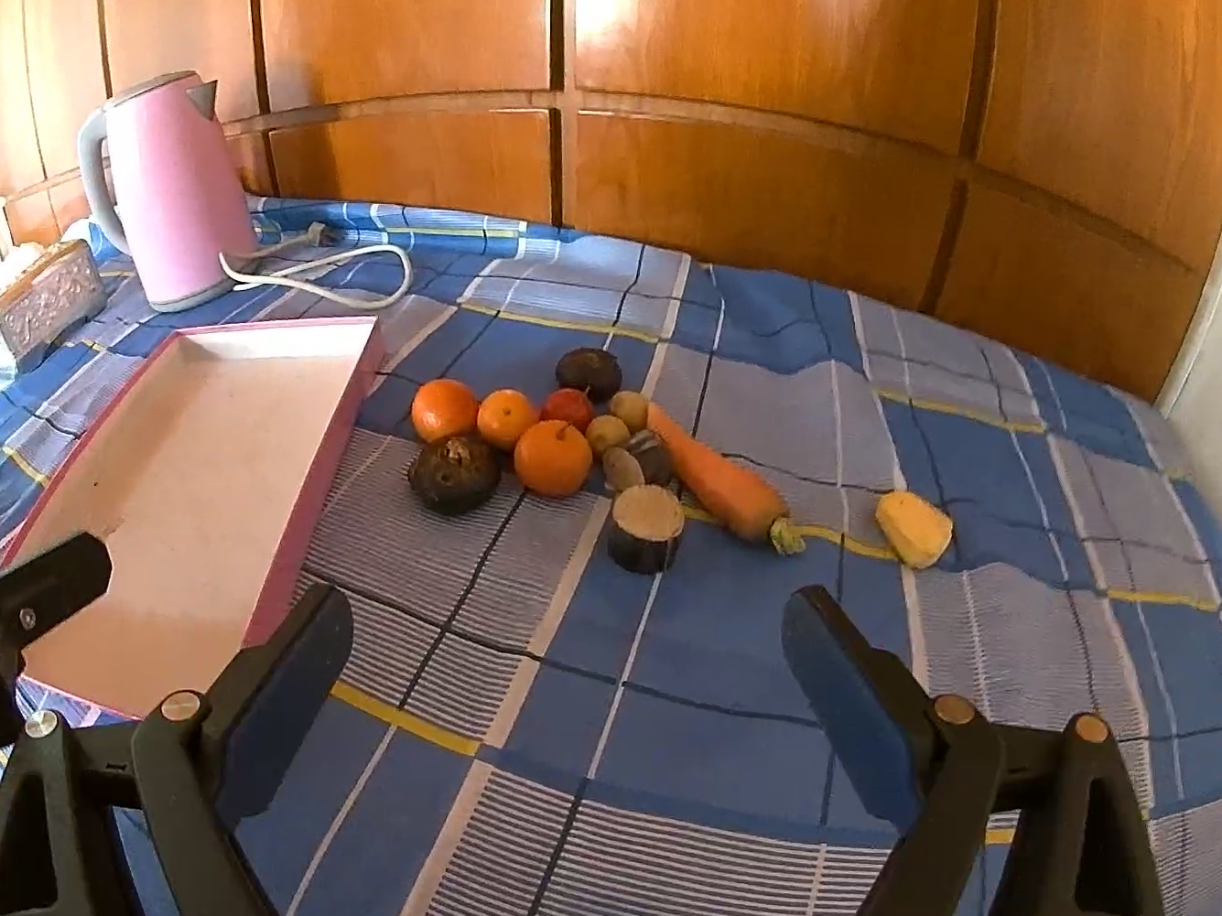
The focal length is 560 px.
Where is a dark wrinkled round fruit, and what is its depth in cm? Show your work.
Location: (452, 475)
Endpoints: (414, 491), (497, 458)
Apparent size = sqrt((497 - 414)**2 + (491 - 458)**2) = 89 px
Actual size ~ 4.7 cm
Depth = focal length * actual size / apparent size = 560 * 4.7 / 89 = 29.6 cm
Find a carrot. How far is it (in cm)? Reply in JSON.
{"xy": [738, 496], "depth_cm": 27.2}
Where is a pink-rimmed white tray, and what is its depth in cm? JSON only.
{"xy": [203, 475], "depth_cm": 29.1}
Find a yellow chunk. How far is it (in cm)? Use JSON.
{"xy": [915, 524], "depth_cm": 25.5}
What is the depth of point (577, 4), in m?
0.405
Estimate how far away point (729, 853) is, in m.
0.153
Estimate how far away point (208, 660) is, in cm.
20.0
